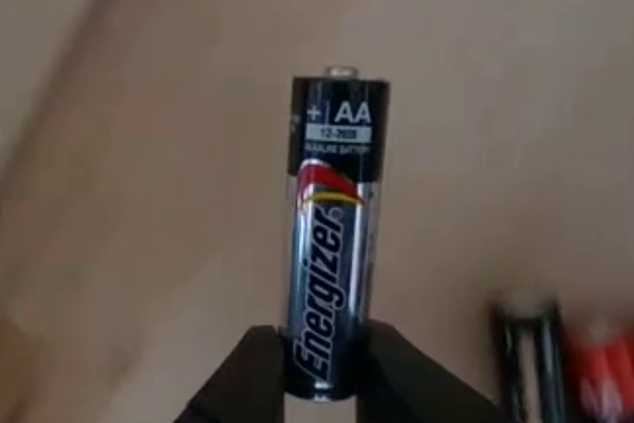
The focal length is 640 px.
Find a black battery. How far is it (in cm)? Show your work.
Position in the image: (523, 314)
Edges: (498, 374), (564, 368)
Size in pixels = √((564 - 498)² + (374 - 368)²) = 66 px
Physical size ≈ 1.3 cm
Distance from the camera = focal length × physical size / size in pixels = 640 × 1.3 / 66 = 12.6 cm
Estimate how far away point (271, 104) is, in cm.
13.7
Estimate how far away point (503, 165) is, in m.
0.140
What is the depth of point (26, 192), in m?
0.140
